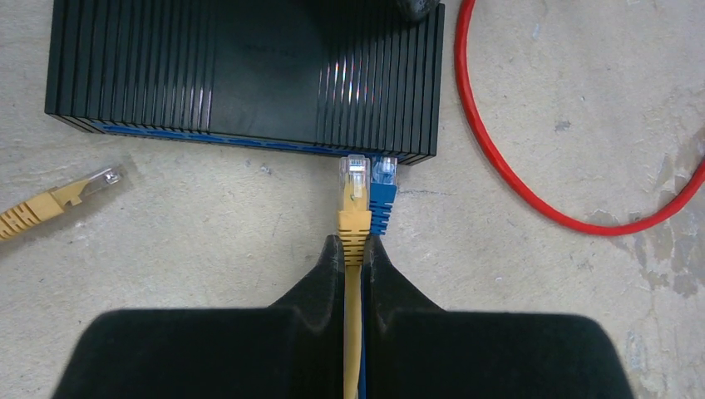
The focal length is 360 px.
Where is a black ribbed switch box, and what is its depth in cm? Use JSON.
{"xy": [292, 75], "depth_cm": 13.7}
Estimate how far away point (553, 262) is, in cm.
19.5
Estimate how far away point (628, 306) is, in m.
0.208
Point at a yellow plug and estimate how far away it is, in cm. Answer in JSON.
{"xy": [47, 205], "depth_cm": 12.7}
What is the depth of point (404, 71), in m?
0.148
